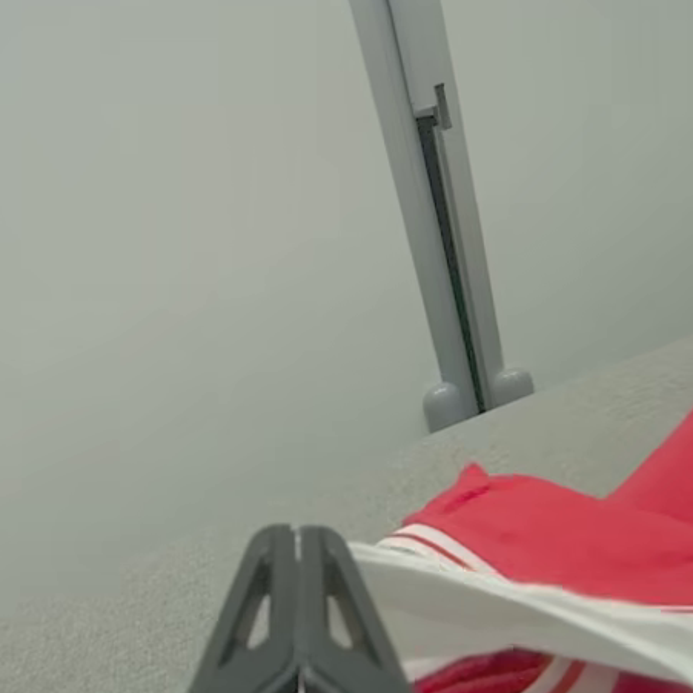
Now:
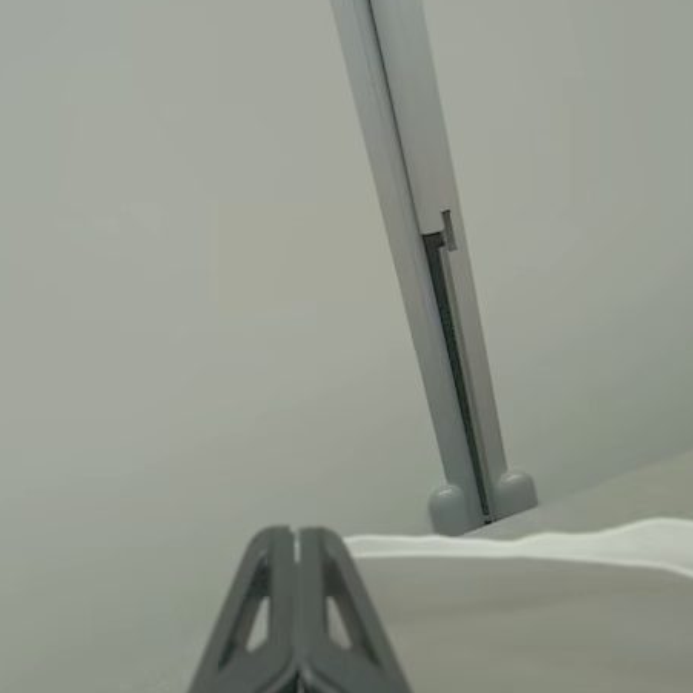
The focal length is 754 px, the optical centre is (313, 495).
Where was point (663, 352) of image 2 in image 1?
[666, 237]
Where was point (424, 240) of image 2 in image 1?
[418, 122]
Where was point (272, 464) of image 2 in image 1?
[261, 363]
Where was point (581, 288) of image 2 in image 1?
[582, 168]
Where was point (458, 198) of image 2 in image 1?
[452, 73]
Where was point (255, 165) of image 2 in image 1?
[233, 34]
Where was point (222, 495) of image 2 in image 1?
[210, 396]
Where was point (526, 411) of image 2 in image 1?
[523, 302]
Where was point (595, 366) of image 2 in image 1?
[595, 253]
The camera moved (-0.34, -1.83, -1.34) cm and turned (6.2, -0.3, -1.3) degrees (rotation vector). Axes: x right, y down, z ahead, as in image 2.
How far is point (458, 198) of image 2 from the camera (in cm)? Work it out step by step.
Match in image 1: (452, 73)
Lens distortion: too large to triangulate
Depth ≈ 63.2 cm
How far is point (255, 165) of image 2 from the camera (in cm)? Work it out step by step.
Match in image 1: (233, 34)
Lens distortion: too large to triangulate
Depth ≈ 60.4 cm
